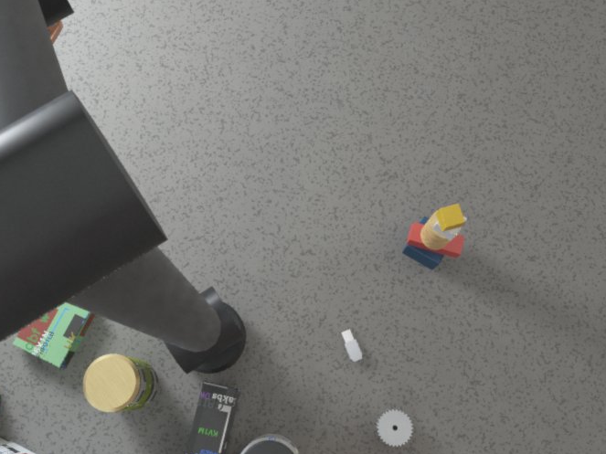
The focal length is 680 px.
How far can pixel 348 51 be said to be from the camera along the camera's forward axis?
1.028m

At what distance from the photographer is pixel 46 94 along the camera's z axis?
307 millimetres

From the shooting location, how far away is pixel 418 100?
1.010 meters

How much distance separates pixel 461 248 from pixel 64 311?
0.527m

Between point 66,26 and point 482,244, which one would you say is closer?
point 482,244

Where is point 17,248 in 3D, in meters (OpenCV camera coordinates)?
(-0.103, 0.008, 0.246)

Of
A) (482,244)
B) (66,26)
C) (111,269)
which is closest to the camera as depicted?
(111,269)

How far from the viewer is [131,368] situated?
31.11 inches

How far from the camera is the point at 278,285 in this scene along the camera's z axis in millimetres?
940

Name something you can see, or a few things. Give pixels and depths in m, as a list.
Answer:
- block (450,217): 0.774 m
- plug (352,346): 0.910 m
- box (56,334): 0.890 m
- can (120,384): 0.786 m

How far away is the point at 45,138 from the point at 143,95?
0.784 m

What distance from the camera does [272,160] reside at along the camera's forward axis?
3.228 feet

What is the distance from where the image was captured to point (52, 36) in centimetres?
67.4

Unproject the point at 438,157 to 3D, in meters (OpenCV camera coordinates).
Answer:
(0.196, -0.101, 0.989)

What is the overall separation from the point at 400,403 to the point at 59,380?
1.490 ft

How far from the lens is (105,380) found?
786 mm

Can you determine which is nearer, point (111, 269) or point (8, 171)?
point (8, 171)

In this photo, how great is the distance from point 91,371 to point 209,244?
0.246 metres
